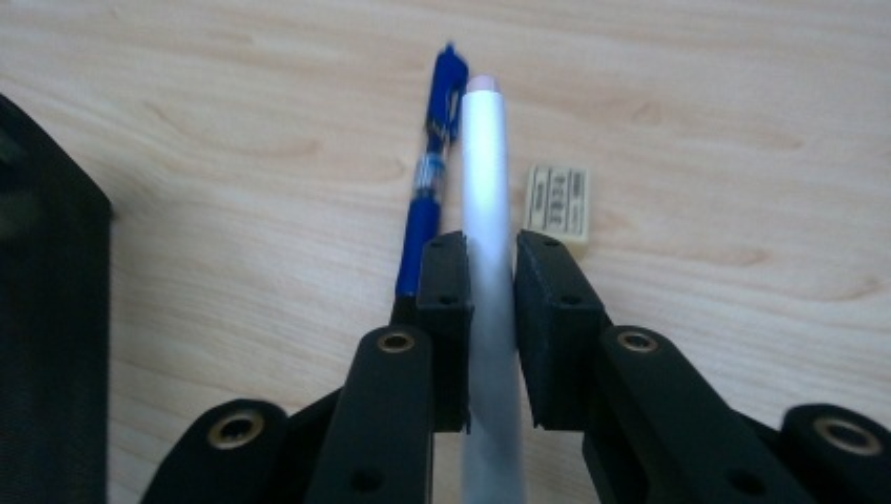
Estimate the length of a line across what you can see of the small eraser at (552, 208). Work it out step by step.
True size ≈ 2.2 cm
Endpoints: (524, 208), (589, 208)
Size in pixels = 589 - 524 = 65 px
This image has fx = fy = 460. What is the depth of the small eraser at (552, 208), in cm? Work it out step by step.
Distance = focal length × true size / size in pixels = 460 × 2.2 / 65 = 15.6 cm
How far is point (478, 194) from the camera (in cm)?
10.0
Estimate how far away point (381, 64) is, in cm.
22.4
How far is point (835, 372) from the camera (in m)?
0.14
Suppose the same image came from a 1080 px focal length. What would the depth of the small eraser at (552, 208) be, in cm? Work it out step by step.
Distance = focal length × true size / size in pixels = 1080 × 2.2 / 65 = 36.6 cm
